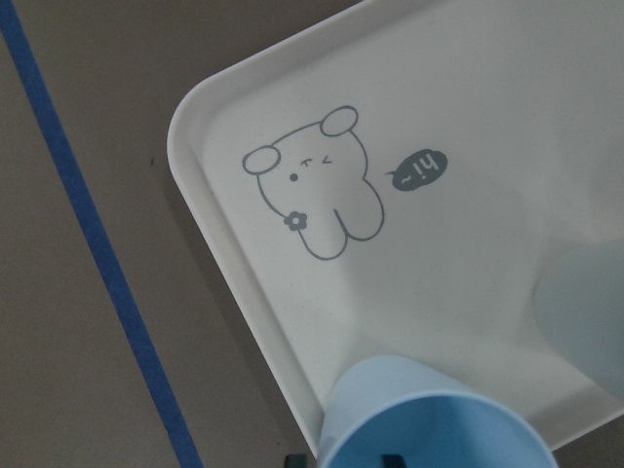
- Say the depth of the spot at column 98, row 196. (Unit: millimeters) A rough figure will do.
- approx. 215 mm
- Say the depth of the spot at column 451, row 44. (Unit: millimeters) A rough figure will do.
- approx. 218 mm
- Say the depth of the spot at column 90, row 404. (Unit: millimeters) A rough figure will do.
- approx. 214 mm
